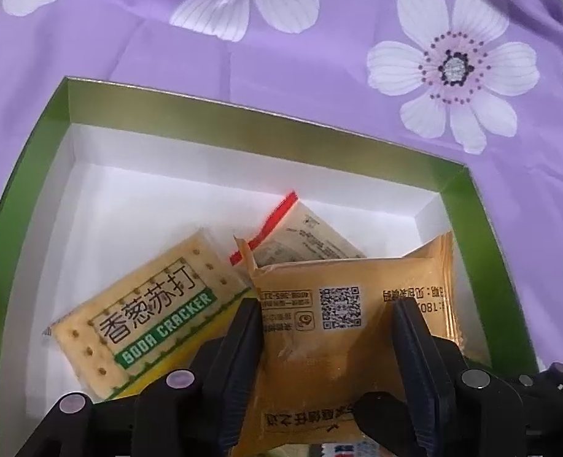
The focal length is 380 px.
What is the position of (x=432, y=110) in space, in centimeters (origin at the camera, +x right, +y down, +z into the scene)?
(17.7, -14.0, 40.8)

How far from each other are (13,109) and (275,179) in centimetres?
20.2

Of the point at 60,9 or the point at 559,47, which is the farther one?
the point at 559,47

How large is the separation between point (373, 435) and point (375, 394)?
0.014 metres

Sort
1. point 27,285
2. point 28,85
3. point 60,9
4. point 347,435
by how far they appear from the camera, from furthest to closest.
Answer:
point 60,9 > point 28,85 > point 27,285 > point 347,435

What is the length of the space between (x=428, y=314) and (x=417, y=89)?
0.370m

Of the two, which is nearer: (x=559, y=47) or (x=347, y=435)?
(x=347, y=435)

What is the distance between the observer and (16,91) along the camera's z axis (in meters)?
0.220

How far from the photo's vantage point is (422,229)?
11.23 inches

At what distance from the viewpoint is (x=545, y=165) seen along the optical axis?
426 millimetres

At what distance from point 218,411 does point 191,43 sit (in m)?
0.342

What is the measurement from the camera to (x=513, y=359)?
18.2 centimetres

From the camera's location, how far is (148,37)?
0.311 m

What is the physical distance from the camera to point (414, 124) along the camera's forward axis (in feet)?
1.250

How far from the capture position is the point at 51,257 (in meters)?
0.186

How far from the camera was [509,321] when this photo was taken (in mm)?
191

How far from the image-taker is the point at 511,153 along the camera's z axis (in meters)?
0.411

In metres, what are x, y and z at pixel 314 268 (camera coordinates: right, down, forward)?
(0.010, 0.012, 0.114)

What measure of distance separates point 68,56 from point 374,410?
0.329 meters

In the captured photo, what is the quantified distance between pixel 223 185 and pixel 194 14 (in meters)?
0.242

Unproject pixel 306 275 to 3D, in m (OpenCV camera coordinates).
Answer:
(0.007, 0.014, 0.113)

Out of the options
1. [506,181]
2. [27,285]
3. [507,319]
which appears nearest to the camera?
[27,285]

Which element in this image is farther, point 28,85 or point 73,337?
point 28,85
